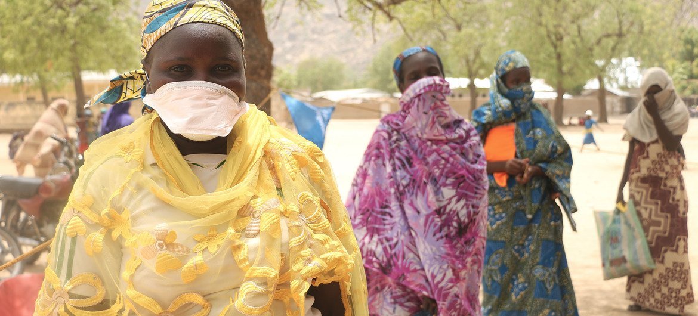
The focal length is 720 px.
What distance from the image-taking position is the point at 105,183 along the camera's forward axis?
1.71 metres

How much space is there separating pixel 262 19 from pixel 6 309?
10.2 ft

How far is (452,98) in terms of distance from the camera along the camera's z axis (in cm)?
5625

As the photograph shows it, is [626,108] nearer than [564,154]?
No

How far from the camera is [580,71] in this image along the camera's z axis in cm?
3828

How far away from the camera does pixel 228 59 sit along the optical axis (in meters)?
1.84

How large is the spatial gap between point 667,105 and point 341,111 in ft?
163

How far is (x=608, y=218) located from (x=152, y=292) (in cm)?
550

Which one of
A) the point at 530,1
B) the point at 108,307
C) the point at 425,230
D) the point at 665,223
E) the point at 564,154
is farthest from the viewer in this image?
the point at 530,1

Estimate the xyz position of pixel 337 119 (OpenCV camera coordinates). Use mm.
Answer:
(-826, -2882, 54125)

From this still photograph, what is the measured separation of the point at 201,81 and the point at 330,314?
744 mm

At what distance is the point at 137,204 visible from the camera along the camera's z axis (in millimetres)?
1715

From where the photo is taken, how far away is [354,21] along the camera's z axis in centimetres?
934

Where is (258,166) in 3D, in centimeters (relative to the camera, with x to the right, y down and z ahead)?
(-24, 2, 187)

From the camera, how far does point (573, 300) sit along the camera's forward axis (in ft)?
17.2

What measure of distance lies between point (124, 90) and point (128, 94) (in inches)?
1.1

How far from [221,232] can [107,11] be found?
23.5 m

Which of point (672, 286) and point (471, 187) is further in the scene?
point (672, 286)

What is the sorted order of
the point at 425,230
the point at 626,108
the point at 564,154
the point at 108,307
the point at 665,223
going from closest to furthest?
the point at 108,307, the point at 425,230, the point at 564,154, the point at 665,223, the point at 626,108

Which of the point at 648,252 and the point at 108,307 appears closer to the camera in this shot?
the point at 108,307

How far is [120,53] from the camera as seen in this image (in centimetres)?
2633

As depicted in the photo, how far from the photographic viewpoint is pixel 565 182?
5.18 m

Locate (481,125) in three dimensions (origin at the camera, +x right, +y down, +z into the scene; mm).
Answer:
(1014, -250, 5547)
